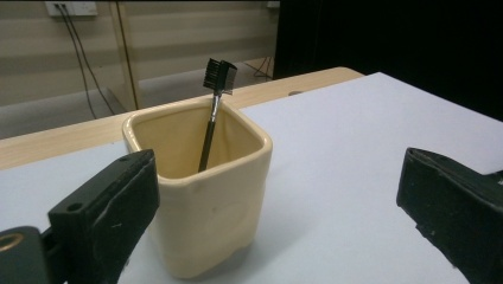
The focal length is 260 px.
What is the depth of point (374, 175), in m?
0.32
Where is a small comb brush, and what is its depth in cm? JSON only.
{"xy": [215, 107], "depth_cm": 20.3}
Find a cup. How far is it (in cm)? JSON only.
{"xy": [198, 192], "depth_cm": 14.1}
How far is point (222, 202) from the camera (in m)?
0.16
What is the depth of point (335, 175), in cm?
31.2
